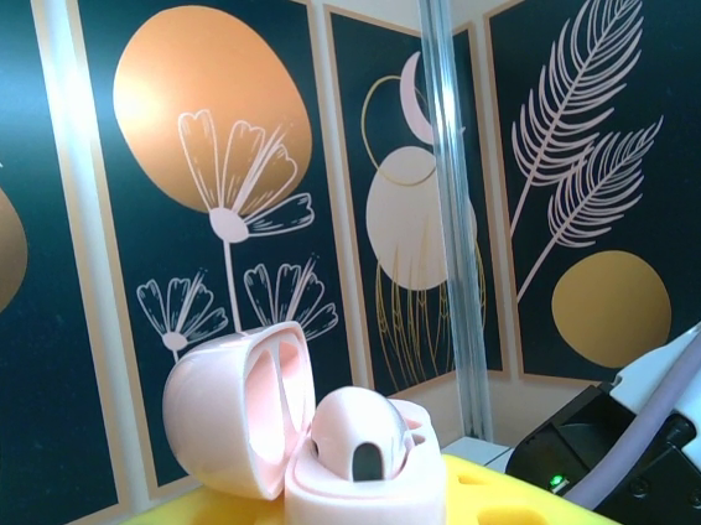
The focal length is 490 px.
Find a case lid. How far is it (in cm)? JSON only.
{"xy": [238, 396], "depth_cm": 6.0}
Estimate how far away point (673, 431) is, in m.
0.154
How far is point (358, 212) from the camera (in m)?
0.775
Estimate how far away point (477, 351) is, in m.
0.919
